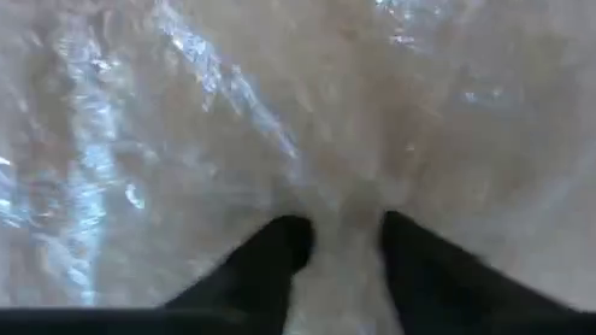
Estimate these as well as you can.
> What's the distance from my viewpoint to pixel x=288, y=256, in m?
0.091
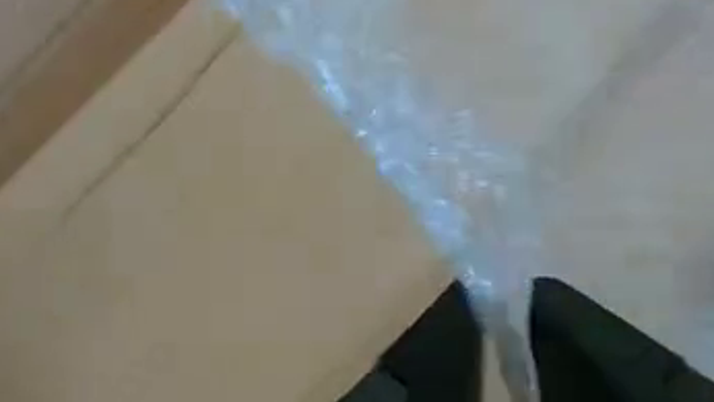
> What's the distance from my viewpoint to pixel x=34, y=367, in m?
0.176
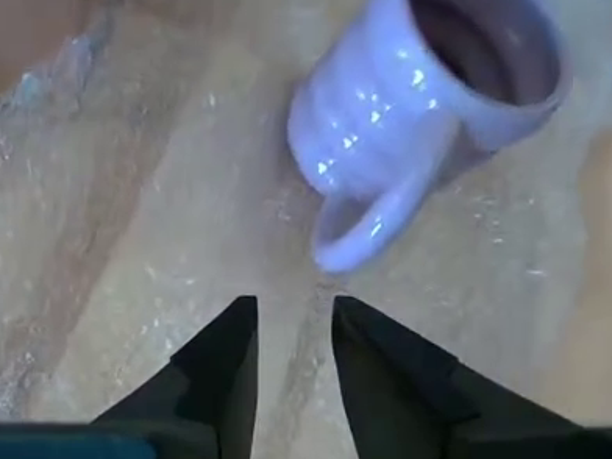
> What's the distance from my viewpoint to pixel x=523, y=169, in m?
0.342
